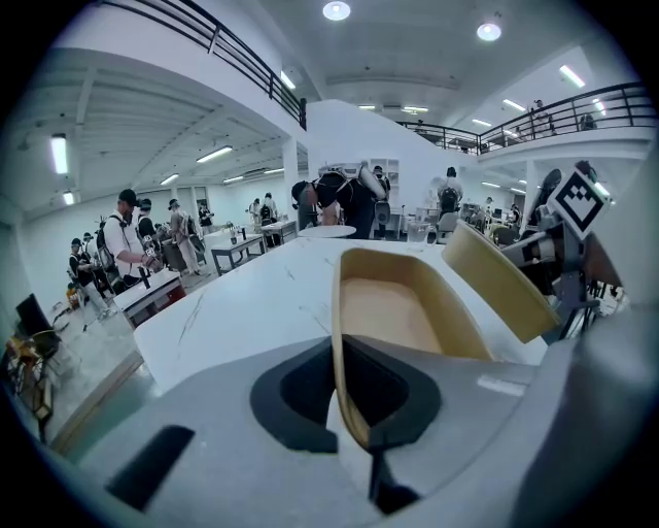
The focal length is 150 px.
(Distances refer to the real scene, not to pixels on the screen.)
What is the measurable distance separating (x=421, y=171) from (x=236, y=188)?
5967mm

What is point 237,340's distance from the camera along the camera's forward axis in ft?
0.620

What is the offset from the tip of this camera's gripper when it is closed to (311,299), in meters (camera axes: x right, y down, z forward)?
(-0.049, 0.016, 0.174)

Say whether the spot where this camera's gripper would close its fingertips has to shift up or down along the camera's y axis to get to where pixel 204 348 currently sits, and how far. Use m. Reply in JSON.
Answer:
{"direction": "down", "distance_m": 0.069}

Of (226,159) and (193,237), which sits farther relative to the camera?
(226,159)

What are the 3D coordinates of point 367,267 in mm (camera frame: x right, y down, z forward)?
(44, 7, 202)

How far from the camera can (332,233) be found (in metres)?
1.181

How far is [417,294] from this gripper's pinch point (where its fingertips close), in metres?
0.131

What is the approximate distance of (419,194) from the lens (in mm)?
3386

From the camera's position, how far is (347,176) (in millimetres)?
1415

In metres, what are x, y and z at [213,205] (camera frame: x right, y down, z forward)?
(-4.650, -2.197, 4.986)

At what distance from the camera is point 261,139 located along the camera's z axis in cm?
301.5

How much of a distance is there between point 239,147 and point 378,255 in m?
4.910

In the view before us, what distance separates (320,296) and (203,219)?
584.7 centimetres

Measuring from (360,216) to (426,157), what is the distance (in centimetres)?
329.8

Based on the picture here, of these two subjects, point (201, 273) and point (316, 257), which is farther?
point (201, 273)

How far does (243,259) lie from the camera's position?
7.414 ft

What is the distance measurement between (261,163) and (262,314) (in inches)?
234.46

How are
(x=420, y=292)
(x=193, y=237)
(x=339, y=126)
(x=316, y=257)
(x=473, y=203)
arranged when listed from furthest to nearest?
1. (x=473, y=203)
2. (x=339, y=126)
3. (x=193, y=237)
4. (x=316, y=257)
5. (x=420, y=292)

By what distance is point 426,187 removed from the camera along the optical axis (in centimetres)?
330.5

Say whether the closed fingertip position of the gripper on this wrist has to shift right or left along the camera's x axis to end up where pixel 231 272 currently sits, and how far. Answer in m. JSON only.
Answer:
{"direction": "left", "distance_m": 0.299}

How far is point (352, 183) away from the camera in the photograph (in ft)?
4.747

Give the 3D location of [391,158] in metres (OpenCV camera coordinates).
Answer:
(1.380, -2.462, 3.164)

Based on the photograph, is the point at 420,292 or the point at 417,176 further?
the point at 417,176

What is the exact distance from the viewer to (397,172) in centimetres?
326.2

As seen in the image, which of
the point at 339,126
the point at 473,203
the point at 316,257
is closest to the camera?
the point at 316,257

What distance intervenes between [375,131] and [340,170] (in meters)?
2.865
